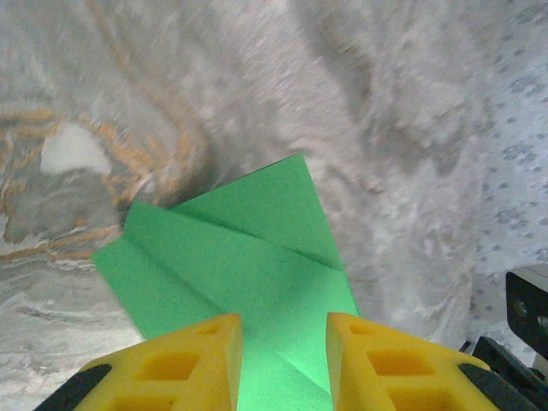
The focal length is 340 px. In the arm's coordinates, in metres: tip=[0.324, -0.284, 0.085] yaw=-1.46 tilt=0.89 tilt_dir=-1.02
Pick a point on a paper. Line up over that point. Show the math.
Paper: pixel (246, 248)
Going straight down, the gripper lands at: (175, 285)
Offset right in the image ~ 0.024 m
Offset up in the image ~ 0.012 m
Image right, in the arm's axes = (cos(yaw), sin(yaw)) = (cos(-1.46), sin(-1.46)) = (0.111, -0.994)
Image up, in the arm's axes = (-sin(yaw), cos(yaw)) = (0.994, 0.111)
Move = offset right * image right + offset up * image up = 0.024 * (0.111, -0.994) + 0.012 * (0.994, 0.111) = (0.015, -0.023) m
New position = tip + move = (0.324, -0.284) + (0.015, -0.023) = (0.339, -0.307) m
Length of the move = sqrt(0.015**2 + (-0.023)**2) = 0.027 m
Already lined up (within 0.02 m)? 0.027 >= 0.02, so no
